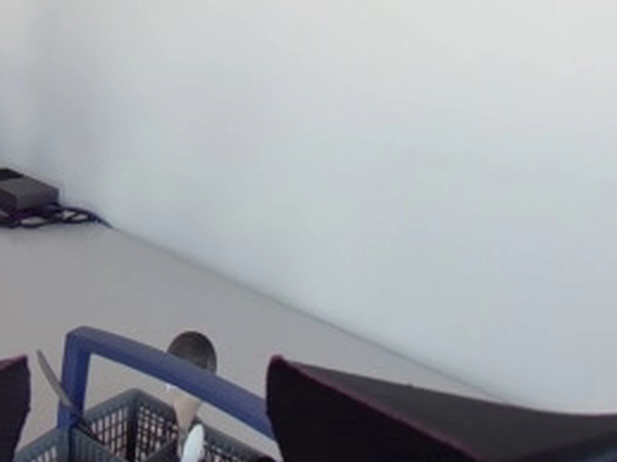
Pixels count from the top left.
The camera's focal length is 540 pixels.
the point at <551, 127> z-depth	0.661 meters
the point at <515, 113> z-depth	0.682 meters
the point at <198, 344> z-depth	0.395 meters
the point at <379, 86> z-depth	0.774 meters
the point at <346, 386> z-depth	0.090 meters
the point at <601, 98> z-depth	0.618 meters
